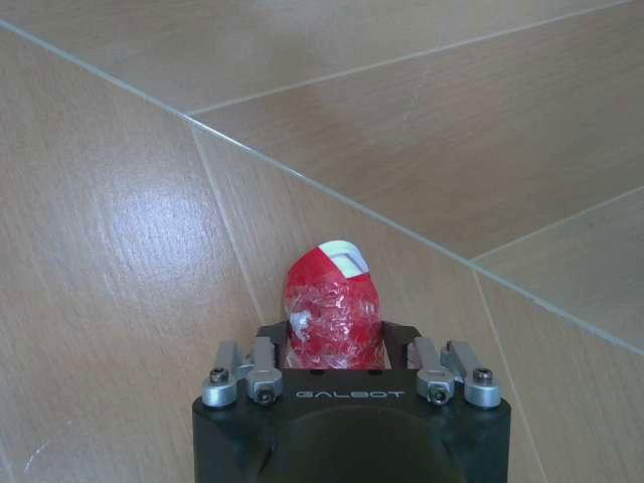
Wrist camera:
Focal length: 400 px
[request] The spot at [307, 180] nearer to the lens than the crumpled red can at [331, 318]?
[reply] Nope
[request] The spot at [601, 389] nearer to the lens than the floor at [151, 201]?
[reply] Nope
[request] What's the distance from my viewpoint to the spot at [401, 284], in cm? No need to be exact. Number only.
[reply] 25
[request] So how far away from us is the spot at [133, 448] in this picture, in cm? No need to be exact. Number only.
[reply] 21
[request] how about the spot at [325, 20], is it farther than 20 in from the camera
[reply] Nope
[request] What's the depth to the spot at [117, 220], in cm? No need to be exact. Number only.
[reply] 22
